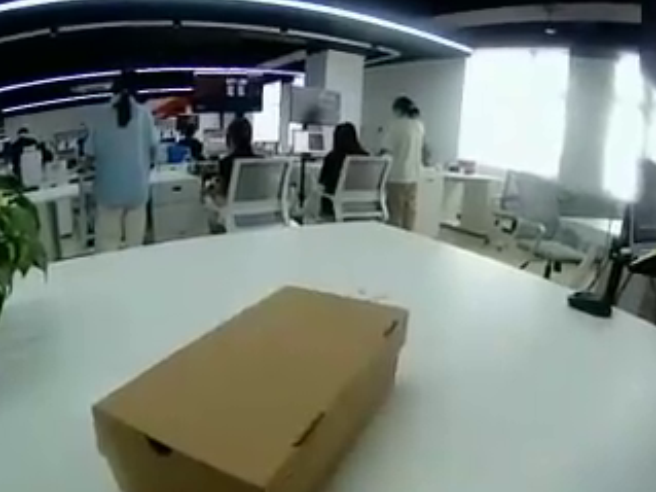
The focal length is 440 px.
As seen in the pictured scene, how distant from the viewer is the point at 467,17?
4.434m

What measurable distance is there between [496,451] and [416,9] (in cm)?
529.9

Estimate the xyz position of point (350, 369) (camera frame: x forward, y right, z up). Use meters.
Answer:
(0.338, 0.018, -0.099)

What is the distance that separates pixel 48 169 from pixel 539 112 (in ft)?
18.733

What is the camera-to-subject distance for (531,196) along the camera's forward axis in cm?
385.1

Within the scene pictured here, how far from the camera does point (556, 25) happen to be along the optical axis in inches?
154.46

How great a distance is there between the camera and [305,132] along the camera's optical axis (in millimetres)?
3905

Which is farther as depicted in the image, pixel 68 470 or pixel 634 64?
pixel 634 64

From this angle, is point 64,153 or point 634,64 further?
point 64,153

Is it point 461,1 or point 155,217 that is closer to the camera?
point 155,217

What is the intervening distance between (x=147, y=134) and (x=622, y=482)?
9.469ft

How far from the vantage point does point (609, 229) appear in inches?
79.88

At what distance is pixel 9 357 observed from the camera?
1.651ft

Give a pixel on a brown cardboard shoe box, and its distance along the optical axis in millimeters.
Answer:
(256, 406), 285 millimeters

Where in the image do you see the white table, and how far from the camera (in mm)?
(494, 435), 387 mm

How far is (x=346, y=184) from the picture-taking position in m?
3.201

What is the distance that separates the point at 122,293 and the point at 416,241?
31.02 inches

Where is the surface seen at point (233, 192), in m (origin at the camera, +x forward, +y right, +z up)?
(2.696, -0.595, 0.350)

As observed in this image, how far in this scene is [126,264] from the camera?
0.939 meters
